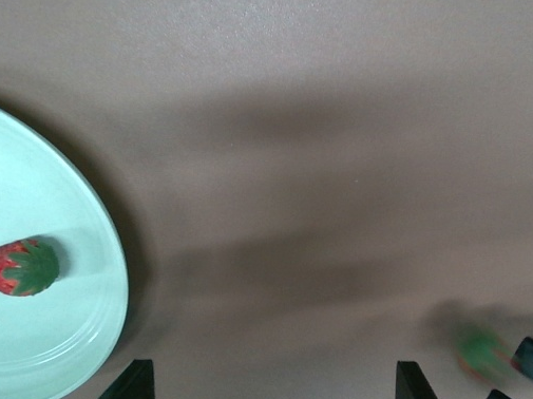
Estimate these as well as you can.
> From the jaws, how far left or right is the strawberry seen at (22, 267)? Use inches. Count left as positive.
5.3
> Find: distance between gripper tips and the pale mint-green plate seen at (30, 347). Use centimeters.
18.3
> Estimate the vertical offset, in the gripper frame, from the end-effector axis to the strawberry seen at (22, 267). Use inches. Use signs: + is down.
-1.2
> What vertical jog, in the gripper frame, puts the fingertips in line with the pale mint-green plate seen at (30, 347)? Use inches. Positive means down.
1.1
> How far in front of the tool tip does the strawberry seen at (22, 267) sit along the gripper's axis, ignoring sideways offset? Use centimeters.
4.8
